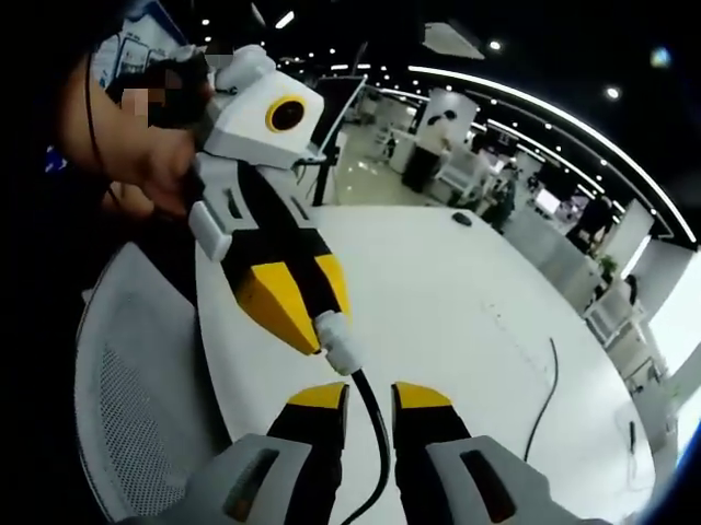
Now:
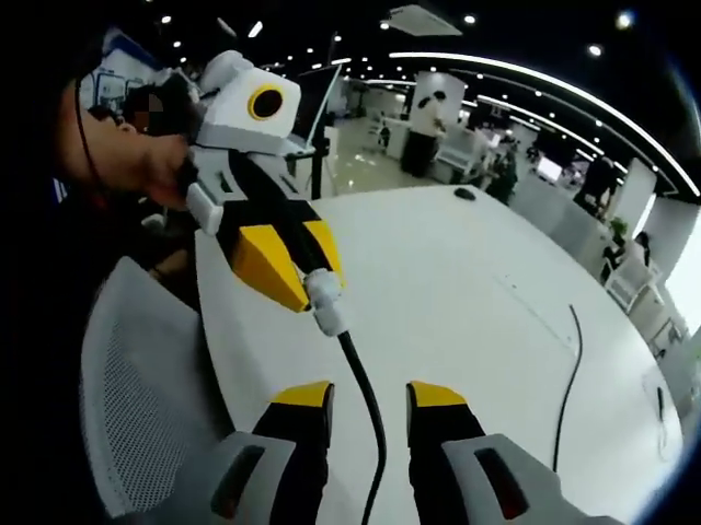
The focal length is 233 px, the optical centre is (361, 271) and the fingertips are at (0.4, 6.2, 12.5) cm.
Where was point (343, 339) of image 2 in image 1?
[356, 375]
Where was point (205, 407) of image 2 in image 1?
[198, 407]
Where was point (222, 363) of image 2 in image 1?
[217, 364]
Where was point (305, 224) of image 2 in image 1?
[316, 260]
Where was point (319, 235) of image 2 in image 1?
[330, 273]
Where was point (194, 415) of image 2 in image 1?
[187, 414]
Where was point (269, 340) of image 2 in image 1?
[264, 347]
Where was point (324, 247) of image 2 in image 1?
[335, 286]
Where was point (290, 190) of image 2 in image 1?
[301, 216]
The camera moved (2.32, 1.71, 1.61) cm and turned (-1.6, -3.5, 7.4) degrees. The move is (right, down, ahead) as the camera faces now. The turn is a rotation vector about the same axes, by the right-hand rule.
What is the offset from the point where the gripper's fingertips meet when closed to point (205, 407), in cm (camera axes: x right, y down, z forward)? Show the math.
In image 1: (198, 407)
Lens distortion: too large to triangulate
Depth by eye ≈ 20.2 cm
Right of the camera ≈ -19.3 cm
Down from the camera ≈ 16.9 cm
From the fingertips = (right, down, depth) − fingertips = (-19.3, 16.9, 20.2) − (0.4, 6.2, 12.5) = (-19.7, 10.7, 7.7) cm
Would closing now pinch that exact spot? no
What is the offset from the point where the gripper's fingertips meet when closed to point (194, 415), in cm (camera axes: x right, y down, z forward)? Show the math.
In image 1: (187, 414)
Lens distortion: too large to triangulate
Depth by eye ≈ 18.1 cm
Right of the camera ≈ -19.8 cm
Down from the camera ≈ 17.1 cm
From the fingertips = (right, down, depth) − fingertips = (-19.8, 17.1, 18.1) − (0.4, 6.2, 12.5) = (-20.2, 10.9, 5.6) cm
Would closing now pinch that exact spot? no
